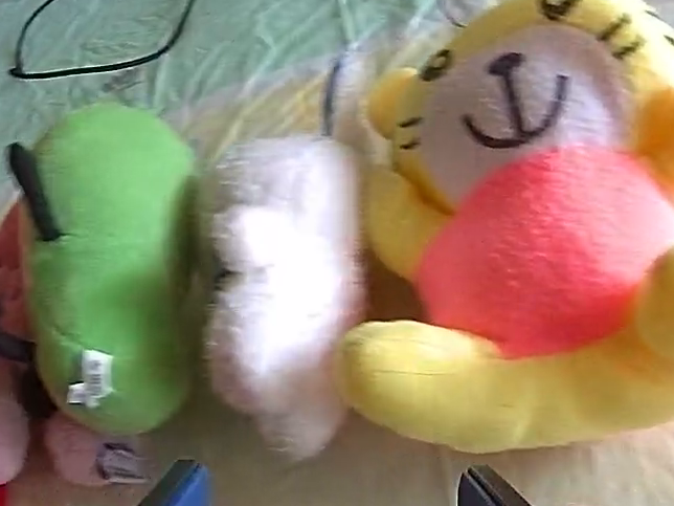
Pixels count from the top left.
Suppose the robot is aiming for the white plush located at column 284, row 289 but is positioned above the yellow tiger plush located at column 556, row 247 by mistake. To fix this, should it move right or left?
Answer:
left
Turn this picture upside down. Is the white plush located at column 284, row 289 then on the right or left of the green plush located at column 111, row 289?
Answer:
left
After a pan to centre the yellow tiger plush located at column 556, row 247 that stops halfway, on which side of centre does the yellow tiger plush located at column 556, row 247 remain, right or left?
Answer:
right
